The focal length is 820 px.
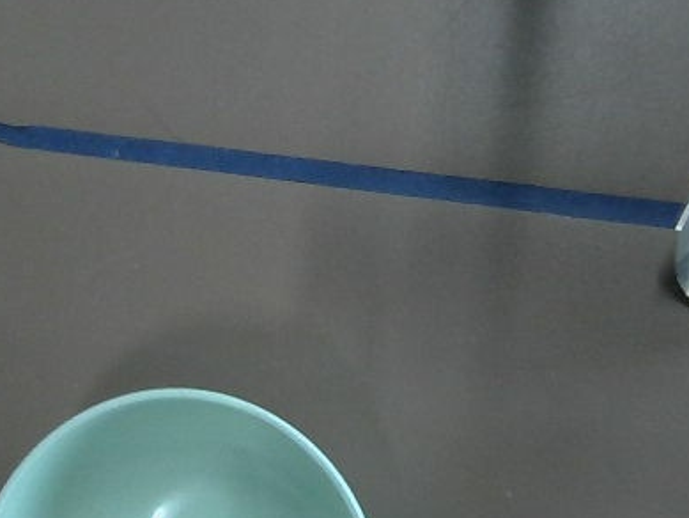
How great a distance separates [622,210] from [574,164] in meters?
0.025

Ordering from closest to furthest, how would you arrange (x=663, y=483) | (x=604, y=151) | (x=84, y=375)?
1. (x=663, y=483)
2. (x=604, y=151)
3. (x=84, y=375)

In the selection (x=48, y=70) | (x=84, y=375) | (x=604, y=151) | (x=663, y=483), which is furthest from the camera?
(x=48, y=70)

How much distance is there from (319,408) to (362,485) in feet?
0.109

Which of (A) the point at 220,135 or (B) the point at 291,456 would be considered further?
(A) the point at 220,135

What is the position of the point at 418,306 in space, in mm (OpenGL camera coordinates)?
(29, -18, -313)

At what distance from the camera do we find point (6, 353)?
1.119 ft

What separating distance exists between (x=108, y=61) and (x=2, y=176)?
0.213 feet

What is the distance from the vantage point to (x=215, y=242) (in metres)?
0.331

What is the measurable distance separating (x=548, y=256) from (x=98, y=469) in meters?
0.183

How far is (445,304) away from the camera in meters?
0.311

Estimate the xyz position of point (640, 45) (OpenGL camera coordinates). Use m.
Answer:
(0.113, 0.082, -0.312)

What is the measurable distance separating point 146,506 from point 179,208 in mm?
117

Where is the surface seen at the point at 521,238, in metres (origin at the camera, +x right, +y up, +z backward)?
(0.068, 0.008, -0.309)

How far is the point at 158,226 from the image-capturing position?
1.105 feet

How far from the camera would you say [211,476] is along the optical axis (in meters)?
0.309

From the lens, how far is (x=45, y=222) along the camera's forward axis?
346 mm

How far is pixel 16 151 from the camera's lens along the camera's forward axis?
35.3 cm

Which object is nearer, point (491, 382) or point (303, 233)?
point (491, 382)

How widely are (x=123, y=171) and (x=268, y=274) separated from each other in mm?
75

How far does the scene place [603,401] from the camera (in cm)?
29.5

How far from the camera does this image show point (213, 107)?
0.340 metres
